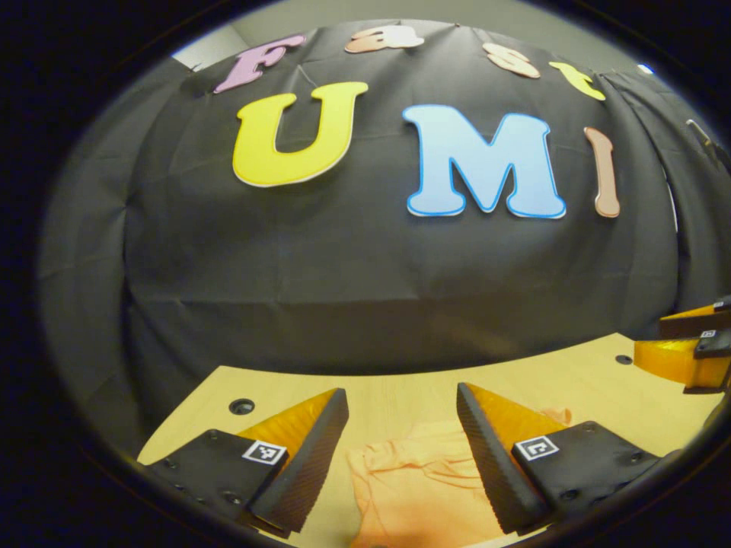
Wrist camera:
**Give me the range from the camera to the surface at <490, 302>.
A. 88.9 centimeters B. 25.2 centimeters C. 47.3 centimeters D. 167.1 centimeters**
C.

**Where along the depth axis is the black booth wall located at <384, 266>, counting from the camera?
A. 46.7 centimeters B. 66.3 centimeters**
A.

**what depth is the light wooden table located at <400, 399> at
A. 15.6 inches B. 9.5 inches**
A.

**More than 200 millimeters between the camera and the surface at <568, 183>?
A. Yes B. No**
A.

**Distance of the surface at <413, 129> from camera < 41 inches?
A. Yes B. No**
A.

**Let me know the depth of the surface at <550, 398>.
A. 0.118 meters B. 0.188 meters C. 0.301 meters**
C.

